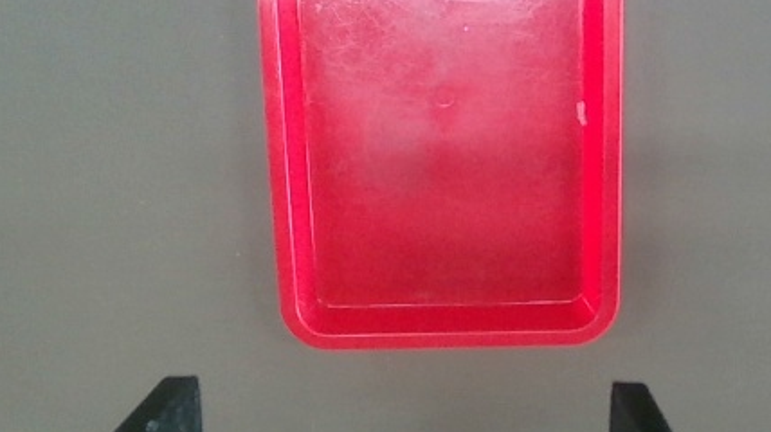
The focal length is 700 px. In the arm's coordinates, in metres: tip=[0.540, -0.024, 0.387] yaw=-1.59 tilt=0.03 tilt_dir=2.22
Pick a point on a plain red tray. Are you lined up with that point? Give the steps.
Plain red tray: at (436, 123)
Spot straight below the gripper: (452, 151)
Error right in the image ~ -0.012 m
Error up in the image ~ 0.023 m
Image right, in the arm's axes = (cos(yaw), sin(yaw)) = (cos(-1.59), sin(-1.59)) = (-0.019, -1.000)
Image up, in the arm's axes = (-sin(yaw), cos(yaw)) = (1.000, -0.019)
Move = error right * image right + error up * image up = -0.012 * (-0.019, -1.000) + 0.023 * (1.000, -0.019) = (0.023, 0.012) m
Goal = tip + move = (0.540, -0.024) + (0.023, 0.012) = (0.563, -0.012) m
Distance to move = sqrt(0.023**2 + 0.012**2) = 0.026 m
Lined up (within 0.02 m)? 0.026 >= 0.02, so no
